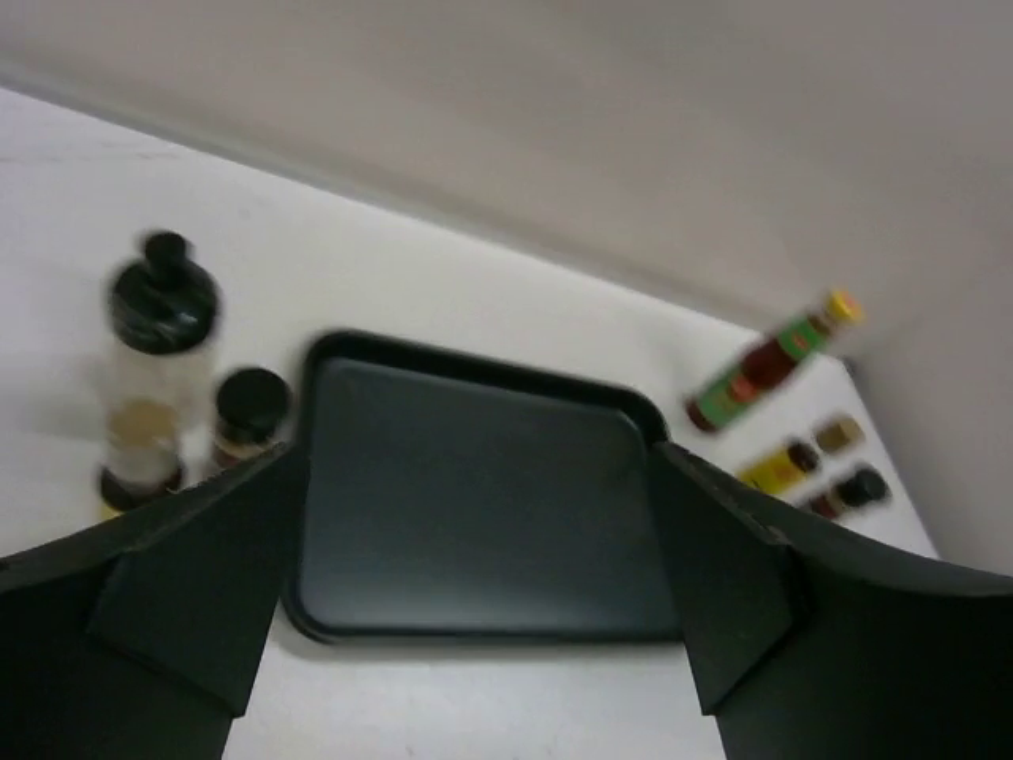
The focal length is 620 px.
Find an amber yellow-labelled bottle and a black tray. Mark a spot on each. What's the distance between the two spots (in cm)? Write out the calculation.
Amber yellow-labelled bottle: pixel (779, 471), depth ≈ 52.7 cm
Black tray: pixel (477, 497), depth ≈ 48.1 cm
Offset across the image ≈ 25.9 cm
Depth offset = 52.7 - 48.1 = 4.6 cm
Total distance = sqrt(offset across the image^2 + depth offset^2) = sqrt(25.9^2 + 4.6^2) = 26.3 cm
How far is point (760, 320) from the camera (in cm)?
83.9
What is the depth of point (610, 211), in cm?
68.1
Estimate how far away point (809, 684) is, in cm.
7.2
